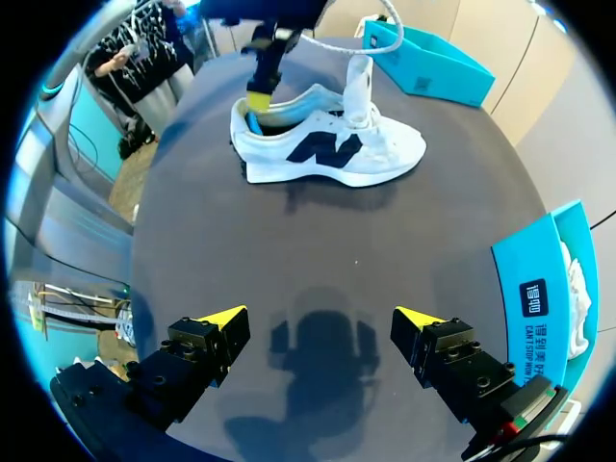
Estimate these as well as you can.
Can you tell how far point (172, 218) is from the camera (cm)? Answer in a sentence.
From the viewpoint of this photo, point (172, 218) is 28.0 cm away.
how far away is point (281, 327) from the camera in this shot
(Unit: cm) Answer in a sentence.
In camera coordinates, point (281, 327) has a depth of 22.9 cm.
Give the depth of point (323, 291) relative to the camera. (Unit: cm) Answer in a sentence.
The estimated depth of point (323, 291) from the camera is 24.4 cm.
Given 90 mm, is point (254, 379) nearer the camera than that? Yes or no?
No.
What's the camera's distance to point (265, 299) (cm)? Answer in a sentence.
Relative to the camera, point (265, 299) sits at a depth of 24.0 cm.
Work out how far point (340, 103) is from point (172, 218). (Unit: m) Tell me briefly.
Straight-line distance, point (340, 103) to point (172, 218): 0.326 m.
